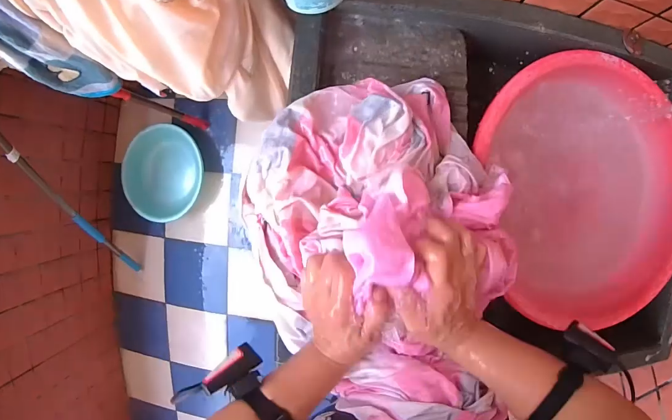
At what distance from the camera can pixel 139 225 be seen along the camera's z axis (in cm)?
131.0

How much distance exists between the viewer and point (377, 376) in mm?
385

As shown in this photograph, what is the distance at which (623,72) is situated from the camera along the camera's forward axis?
1.460 ft

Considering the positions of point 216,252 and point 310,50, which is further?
point 216,252

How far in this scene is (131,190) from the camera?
3.734 feet

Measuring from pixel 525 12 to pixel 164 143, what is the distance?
110.6cm

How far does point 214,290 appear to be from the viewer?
1272 mm

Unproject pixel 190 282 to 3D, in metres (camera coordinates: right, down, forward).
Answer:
(-0.511, 0.260, 1.251)

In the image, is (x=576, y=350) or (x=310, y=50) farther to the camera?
(x=310, y=50)

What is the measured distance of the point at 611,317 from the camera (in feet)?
1.577

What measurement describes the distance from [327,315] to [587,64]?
52.6 centimetres

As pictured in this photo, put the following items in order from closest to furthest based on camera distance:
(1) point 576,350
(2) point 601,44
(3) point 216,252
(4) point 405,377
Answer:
(1) point 576,350
(4) point 405,377
(2) point 601,44
(3) point 216,252

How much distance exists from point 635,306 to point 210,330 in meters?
1.795

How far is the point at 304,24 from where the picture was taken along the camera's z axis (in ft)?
1.488

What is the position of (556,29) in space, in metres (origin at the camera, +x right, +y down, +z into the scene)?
(0.324, -0.259, 0.441)

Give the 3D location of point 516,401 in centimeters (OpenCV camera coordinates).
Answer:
(17.5, 19.6, 31.4)

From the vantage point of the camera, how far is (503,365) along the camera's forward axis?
1.076ft

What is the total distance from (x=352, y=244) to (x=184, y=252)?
3.516 ft

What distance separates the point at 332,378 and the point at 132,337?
1174mm

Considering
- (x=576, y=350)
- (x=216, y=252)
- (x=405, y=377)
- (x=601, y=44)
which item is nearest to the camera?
(x=576, y=350)

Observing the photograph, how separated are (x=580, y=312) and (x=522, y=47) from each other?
42.5 centimetres

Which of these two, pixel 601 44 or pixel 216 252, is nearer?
pixel 601 44

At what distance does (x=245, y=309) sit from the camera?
1255mm
